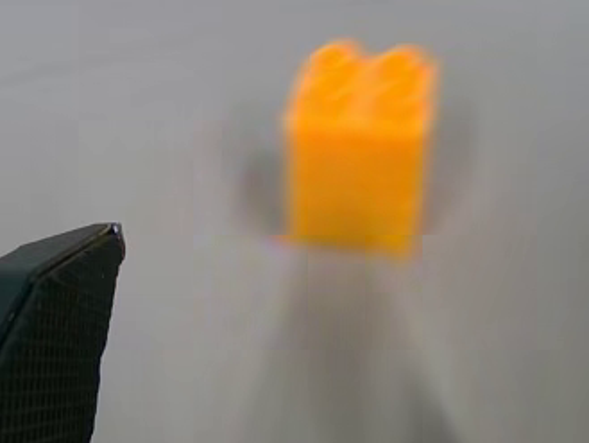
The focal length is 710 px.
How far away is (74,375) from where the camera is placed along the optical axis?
3.18 inches

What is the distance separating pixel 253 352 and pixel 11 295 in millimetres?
96

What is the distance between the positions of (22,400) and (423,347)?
0.111 meters

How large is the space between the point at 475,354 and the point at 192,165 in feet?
0.326

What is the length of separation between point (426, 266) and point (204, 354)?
0.062 m

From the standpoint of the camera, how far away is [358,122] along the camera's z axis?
0.159 meters

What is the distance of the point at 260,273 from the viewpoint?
183mm

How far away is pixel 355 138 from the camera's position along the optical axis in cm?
16.1

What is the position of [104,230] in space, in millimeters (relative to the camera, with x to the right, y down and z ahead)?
(-26, 1, 98)

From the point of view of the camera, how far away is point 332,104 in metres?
0.164

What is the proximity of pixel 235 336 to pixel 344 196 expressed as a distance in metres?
0.042

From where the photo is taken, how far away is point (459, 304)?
174 mm

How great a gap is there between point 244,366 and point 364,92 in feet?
0.228

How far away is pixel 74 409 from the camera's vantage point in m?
0.080

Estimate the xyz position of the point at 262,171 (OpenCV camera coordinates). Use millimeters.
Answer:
(-9, -15, 209)

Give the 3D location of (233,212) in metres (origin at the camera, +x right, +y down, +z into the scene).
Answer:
(-0.017, -0.003, 0.198)

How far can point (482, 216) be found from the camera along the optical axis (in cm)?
19.7

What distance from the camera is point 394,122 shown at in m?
0.159
